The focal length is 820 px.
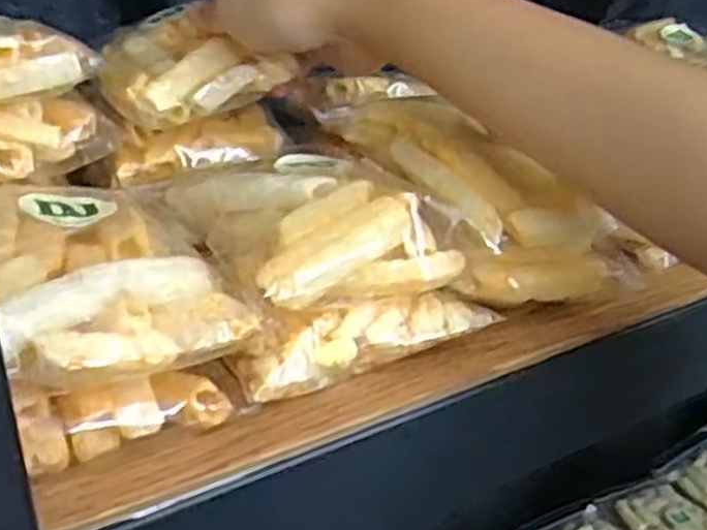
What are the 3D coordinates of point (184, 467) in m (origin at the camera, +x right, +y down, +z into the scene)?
(-0.047, 0.057, 0.248)

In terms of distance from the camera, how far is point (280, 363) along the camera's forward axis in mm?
260

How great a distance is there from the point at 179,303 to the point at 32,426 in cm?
5.0

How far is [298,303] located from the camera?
0.253 m

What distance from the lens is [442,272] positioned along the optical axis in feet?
0.914

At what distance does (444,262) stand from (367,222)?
0.034m

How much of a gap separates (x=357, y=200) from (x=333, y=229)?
0.019 m

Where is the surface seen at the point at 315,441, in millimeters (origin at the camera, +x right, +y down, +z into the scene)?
(-10, 53, 258)

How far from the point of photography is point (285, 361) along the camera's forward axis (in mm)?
259

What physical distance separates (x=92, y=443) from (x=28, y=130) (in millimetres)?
157

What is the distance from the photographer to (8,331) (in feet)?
0.715

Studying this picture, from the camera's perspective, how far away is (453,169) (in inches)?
12.51

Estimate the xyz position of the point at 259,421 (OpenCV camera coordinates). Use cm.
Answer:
(-2.8, 4.8, 26.6)

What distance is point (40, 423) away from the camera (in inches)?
9.63

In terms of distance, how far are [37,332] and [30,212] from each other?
0.059 metres

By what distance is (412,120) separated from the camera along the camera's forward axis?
0.345 m

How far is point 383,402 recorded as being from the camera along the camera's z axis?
0.274m
